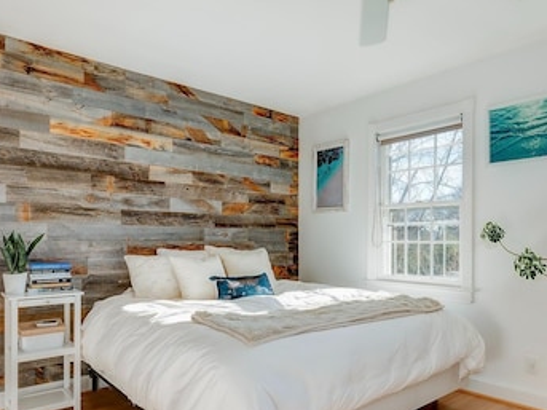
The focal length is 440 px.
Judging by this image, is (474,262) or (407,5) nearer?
(407,5)

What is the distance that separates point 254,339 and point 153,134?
8.03ft

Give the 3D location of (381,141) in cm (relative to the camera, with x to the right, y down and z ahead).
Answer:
(99, -56, 390)

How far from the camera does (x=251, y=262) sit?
3680mm

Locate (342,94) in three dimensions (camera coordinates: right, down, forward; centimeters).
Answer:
(65, -98, 407)

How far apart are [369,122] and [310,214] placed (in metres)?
1.14

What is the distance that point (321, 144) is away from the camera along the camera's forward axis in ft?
14.7

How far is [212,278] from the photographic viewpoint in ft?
10.9

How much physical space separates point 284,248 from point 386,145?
1502 mm

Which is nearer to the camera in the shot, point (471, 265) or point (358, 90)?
point (471, 265)

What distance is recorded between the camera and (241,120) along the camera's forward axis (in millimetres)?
4357

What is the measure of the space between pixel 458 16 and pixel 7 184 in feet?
10.1

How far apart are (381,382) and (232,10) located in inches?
88.1

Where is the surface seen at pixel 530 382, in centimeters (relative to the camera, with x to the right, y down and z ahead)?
(173, 119, 265)

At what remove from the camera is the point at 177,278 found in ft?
10.9

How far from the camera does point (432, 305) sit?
260 cm

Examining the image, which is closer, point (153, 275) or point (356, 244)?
point (153, 275)

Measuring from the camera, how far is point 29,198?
10.8ft

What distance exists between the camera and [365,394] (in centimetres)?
194

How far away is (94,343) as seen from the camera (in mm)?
2785

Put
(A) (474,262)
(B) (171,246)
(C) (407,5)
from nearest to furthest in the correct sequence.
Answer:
1. (C) (407,5)
2. (A) (474,262)
3. (B) (171,246)

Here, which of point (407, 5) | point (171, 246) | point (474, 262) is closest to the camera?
point (407, 5)

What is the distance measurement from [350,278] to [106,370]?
89.5 inches
